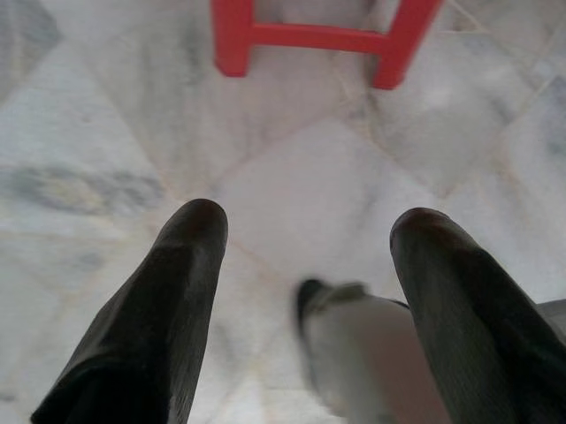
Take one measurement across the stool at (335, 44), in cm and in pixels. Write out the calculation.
Physical size ≈ 30.8 cm
Edges: (215, 44), (418, 44)
Apparent size = 418 − 215 = 203 px
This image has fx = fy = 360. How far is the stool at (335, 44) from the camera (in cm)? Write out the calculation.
Depth = focal length × physical size ÷ apparent size = 360 × 30.8 ÷ 203 = 54.6 cm
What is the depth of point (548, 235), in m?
0.661
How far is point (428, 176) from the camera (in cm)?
65.5
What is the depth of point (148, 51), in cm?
65.3
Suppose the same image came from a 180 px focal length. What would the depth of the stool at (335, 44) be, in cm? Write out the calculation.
Depth = focal length × physical size ÷ apparent size = 180 × 30.8 ÷ 203 = 27.3 cm
